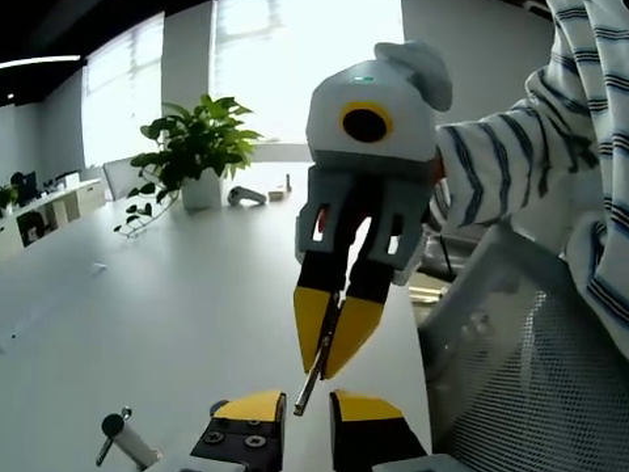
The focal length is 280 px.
<question>closer one? the potted plant at (197,147) / the surface at (338,380)</question>
<answer>The surface at (338,380).</answer>
<question>dist the surface at (317,302) to the potted plant at (197,147)?</question>
<answer>73.9 centimeters.</answer>
<question>How far off is the surface at (237,425) from whoever took this picture?</question>
<answer>7.5 centimeters.</answer>
<question>How far is the surface at (72,353) away from the surface at (330,382)?</question>
<answer>32.9 centimeters.</answer>
<question>What depth would a depth sensor at the camera report for the surface at (330,382)?</question>
<answer>24.0 centimeters.</answer>
<question>For the surface at (333,114) and the surface at (254,169), whose distance to the camera is larger?</question>
<answer>The surface at (254,169).</answer>
<question>I want to know how far the surface at (72,353) is from the camera.</question>
<answer>22.9 centimeters.</answer>
